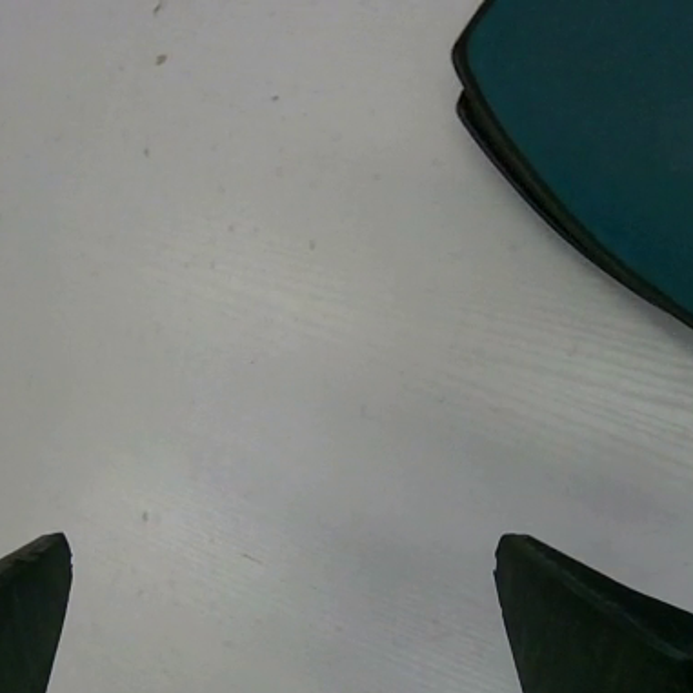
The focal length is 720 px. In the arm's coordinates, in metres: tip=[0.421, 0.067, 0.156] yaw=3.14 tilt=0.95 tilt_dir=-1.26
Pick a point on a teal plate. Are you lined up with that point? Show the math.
Teal plate: at (681, 164)
Where the gripper would land if lowered straight down: (440, 511)
Offset right in the picture ≈ 0.093 m
Offset up in the picture ≈ 0.122 m
Picture right, in the arm's axes = (cos(yaw), sin(yaw)) = (cos(3.14), sin(3.14)) = (-1.000, 0.002)
Picture up, in the arm's axes = (-sin(yaw), cos(yaw)) = (-0.002, -1.000)
Move = offset right · picture right + offset up · picture up = 0.093 · (-1.000, 0.002) + 0.122 · (-0.002, -1.000) = (-0.093, -0.122) m
New position = tip + move = (0.421, 0.067) + (-0.093, -0.122) = (0.328, -0.055) m
Length of the move = √((-0.093)² + (-0.122)²) = 0.153 m
Lined up (within 0.02 m)? 0.153 ≥ 0.02, so no
